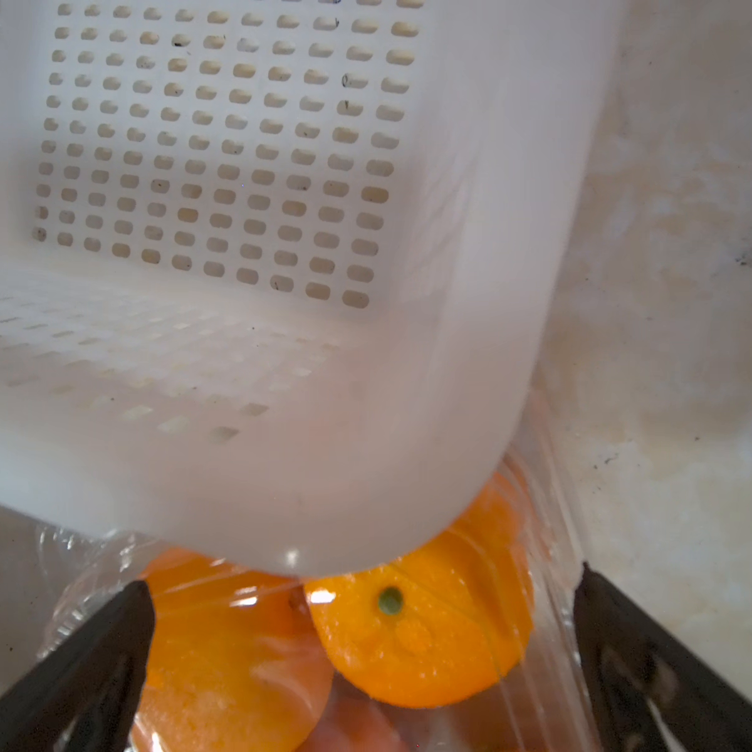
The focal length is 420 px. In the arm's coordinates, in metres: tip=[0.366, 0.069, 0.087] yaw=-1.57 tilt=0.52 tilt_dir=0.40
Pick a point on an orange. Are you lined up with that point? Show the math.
Orange: pixel (426, 622)
Where the gripper would land: (373, 562)
Offset right in the picture ≈ 0.015 m
Offset up in the picture ≈ -0.015 m
Picture right, in the arm's axes = (cos(yaw), sin(yaw)) = (cos(-1.57), sin(-1.57)) = (0.001, -1.000)
Picture up, in the arm's axes = (-sin(yaw), cos(yaw)) = (1.000, 0.001)
Move = offset right · picture right + offset up · picture up = 0.015 · (0.001, -1.000) + (-0.015) · (1.000, 0.001) = (-0.015, -0.015) m
Goal = tip + move = (0.366, 0.069) + (-0.015, -0.015) = (0.351, 0.054) m
Distance to move = √((-0.015)² + (-0.015)²) = 0.021 m
Lined up (within 0.02 m)? 0.021 ≥ 0.02, so no
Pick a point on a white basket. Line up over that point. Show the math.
White basket: pixel (155, 259)
Where the gripper would land: (373, 562)
Offset right in the picture ≈ -0.115 m
Offset up in the picture ≈ 0.100 m
Picture right, in the arm's axes = (cos(yaw), sin(yaw)) = (cos(-1.57), sin(-1.57)) = (0.001, -1.000)
Picture up, in the arm's axes = (-sin(yaw), cos(yaw)) = (1.000, 0.001)
Move = offset right · picture right + offset up · picture up = -0.115 · (0.001, -1.000) + 0.100 · (1.000, 0.001) = (0.100, 0.115) m
Goal = tip + move = (0.366, 0.069) + (0.100, 0.115) = (0.466, 0.184) m
Distance to move = √(0.100² + 0.115²) = 0.152 m
Lined up before the move (within 0.02 m)? 0.152 ≥ 0.02, so no
